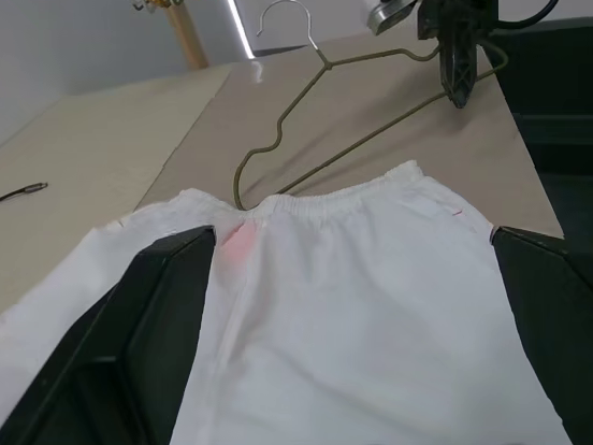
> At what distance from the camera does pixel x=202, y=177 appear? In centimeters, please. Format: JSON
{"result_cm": 46.2}
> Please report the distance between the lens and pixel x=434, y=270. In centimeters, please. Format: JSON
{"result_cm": 27.1}
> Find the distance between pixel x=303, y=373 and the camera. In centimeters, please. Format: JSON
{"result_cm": 23.9}
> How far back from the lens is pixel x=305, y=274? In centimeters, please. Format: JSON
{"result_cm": 29.7}
